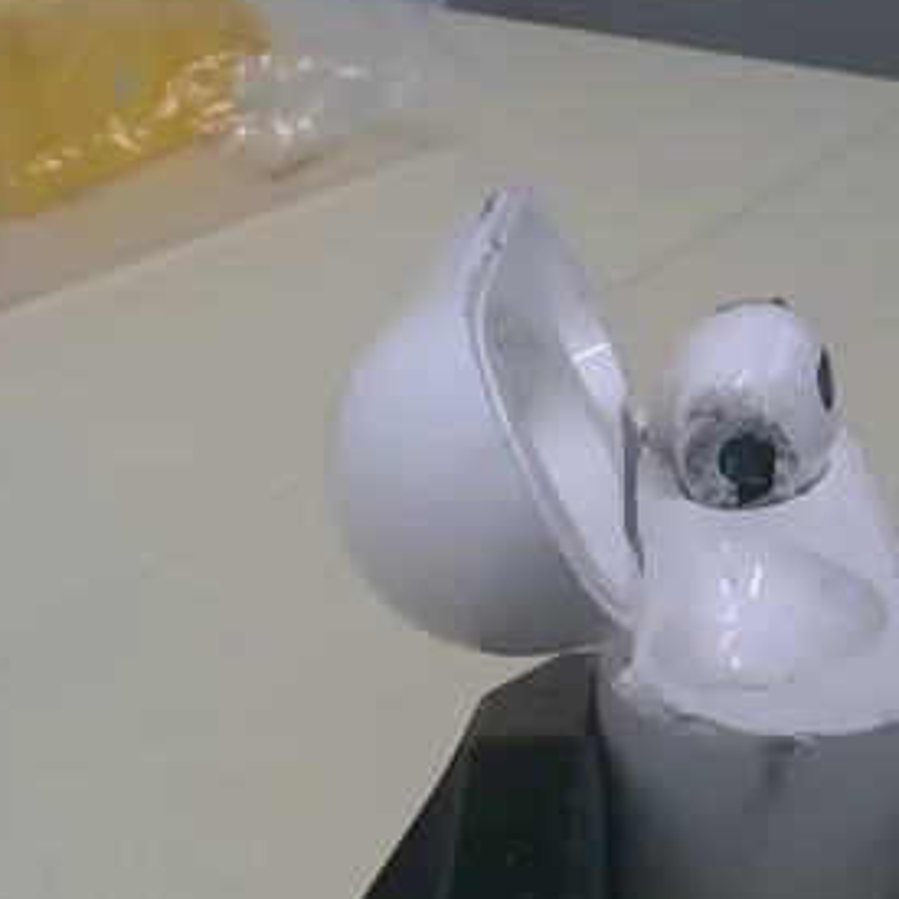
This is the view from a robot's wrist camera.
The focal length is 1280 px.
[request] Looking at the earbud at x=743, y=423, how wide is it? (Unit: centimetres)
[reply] Roughly 1.2 centimetres.
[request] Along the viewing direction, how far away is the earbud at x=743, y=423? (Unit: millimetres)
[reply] Roughly 82 millimetres.
